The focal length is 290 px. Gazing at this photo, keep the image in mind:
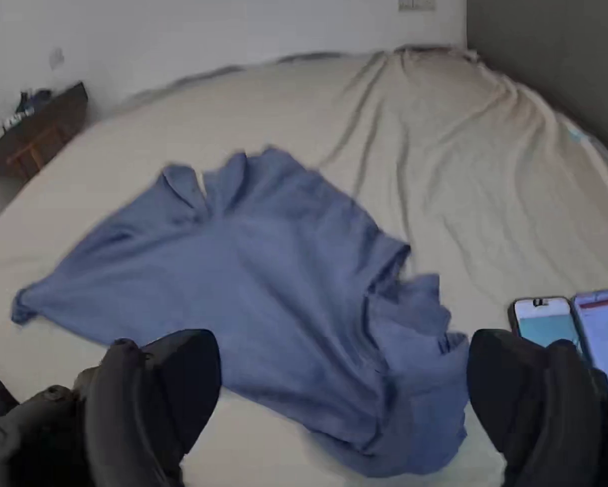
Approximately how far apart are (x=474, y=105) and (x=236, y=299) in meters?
0.679

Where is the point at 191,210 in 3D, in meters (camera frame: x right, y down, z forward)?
(-0.189, -0.051, 0.457)

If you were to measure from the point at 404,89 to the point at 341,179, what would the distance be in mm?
465

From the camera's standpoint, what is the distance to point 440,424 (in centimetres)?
18.2

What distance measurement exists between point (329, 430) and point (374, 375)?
0.207 ft

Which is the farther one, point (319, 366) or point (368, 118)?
point (368, 118)

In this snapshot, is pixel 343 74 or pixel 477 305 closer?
pixel 477 305

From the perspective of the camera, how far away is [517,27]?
0.543m

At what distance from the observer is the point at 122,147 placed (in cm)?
78.0

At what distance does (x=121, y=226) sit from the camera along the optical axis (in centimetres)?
46.9

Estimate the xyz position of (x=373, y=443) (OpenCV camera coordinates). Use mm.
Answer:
(50, 165, 194)

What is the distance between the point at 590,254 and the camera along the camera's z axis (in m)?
0.244

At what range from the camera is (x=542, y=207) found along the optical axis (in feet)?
1.038

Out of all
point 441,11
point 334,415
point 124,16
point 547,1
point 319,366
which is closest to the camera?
point 334,415

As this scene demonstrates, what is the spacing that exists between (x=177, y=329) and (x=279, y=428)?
0.162 m

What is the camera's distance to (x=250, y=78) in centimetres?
102.9

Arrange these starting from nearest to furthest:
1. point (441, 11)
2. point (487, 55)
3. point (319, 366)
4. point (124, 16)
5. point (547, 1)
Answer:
1. point (319, 366)
2. point (547, 1)
3. point (487, 55)
4. point (441, 11)
5. point (124, 16)

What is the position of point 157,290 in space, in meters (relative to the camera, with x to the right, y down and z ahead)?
(-0.196, 0.066, 0.352)

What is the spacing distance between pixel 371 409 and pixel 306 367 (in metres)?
0.072

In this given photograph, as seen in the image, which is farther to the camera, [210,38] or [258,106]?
[210,38]

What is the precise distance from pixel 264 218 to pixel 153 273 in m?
0.180

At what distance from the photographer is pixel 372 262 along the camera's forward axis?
0.318 meters

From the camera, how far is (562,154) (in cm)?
37.6
